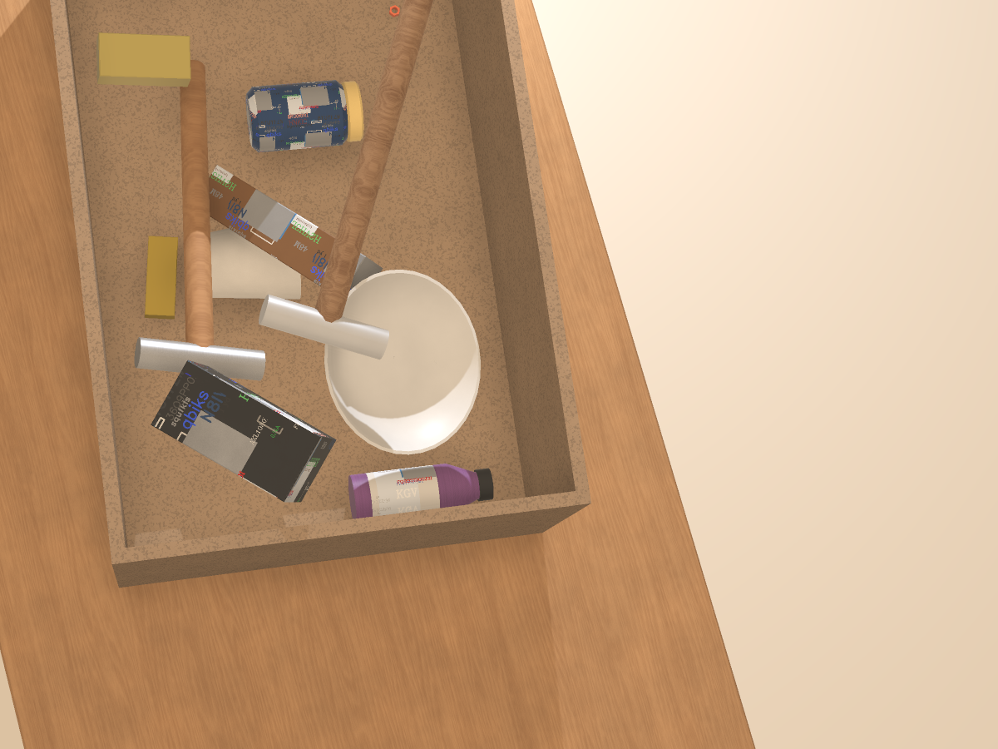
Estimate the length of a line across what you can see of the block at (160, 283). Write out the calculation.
True size ≈ 7.8 cm
Opposite edges: (159, 318), (163, 237)
Size in pixels = √((163 − 159)² + (318 − 237)²) = 81 px
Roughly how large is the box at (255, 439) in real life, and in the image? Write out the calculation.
True size ≈ 14.1 cm
Opposite edges: (170, 390), (316, 474)
Size in pixels = √((316 − 170)² + (474 − 390)²) = 168 px
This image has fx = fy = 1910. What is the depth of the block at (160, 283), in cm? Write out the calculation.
Depth = focal length × true size ÷ size in pixels = 1910 × 7.8 ÷ 81 = 183.9 cm
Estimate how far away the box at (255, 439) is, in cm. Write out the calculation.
Depth = focal length × true size ÷ size in pixels = 1910 × 14.1 ÷ 168 = 160.3 cm
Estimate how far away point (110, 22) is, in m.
1.852
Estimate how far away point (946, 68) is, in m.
2.695
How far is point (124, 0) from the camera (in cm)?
185.9
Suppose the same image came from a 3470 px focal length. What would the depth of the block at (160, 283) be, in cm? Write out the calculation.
Depth = focal length × true size ÷ size in pixels = 3470 × 7.8 ÷ 81 = 334.1 cm
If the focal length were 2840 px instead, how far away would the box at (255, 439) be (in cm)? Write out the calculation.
Depth = focal length × true size ÷ size in pixels = 2840 × 14.1 ÷ 168 = 238.4 cm
